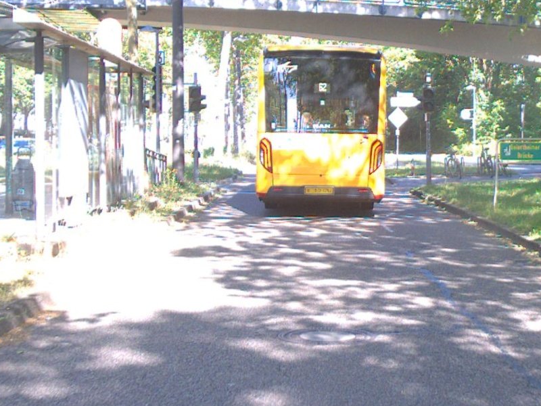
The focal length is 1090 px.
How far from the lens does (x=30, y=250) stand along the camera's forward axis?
1243 cm

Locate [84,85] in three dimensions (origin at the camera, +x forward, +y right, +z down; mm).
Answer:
(15223, -2558, -1549)

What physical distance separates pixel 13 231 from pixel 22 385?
23.6ft

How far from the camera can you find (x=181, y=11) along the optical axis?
2918cm

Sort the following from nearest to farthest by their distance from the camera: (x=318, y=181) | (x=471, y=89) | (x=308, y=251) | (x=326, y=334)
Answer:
1. (x=326, y=334)
2. (x=308, y=251)
3. (x=318, y=181)
4. (x=471, y=89)

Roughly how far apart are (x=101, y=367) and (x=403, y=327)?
2.66 metres

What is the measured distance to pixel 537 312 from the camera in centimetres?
966

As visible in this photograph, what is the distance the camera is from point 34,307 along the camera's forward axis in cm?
943

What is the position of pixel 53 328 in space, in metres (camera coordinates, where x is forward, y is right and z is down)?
(8.84, -1.71, 0.94)

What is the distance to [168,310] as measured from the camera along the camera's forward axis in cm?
975

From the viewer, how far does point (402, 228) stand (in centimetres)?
1850

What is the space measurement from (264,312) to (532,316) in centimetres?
234

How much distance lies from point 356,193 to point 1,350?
13.4 m

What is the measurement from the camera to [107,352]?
7.92 m

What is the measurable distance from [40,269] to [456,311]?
4.15 metres

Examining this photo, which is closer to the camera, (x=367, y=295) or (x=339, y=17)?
(x=367, y=295)

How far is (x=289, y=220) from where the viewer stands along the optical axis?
20.0 metres

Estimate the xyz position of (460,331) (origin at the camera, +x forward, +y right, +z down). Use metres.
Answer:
(8.65, 1.51, 0.98)

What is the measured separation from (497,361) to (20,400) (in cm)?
315

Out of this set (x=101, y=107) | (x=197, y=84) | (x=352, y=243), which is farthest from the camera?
(x=197, y=84)

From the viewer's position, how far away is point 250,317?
9.49 metres

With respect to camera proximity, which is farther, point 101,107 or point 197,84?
point 197,84

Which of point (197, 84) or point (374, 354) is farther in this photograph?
point (197, 84)
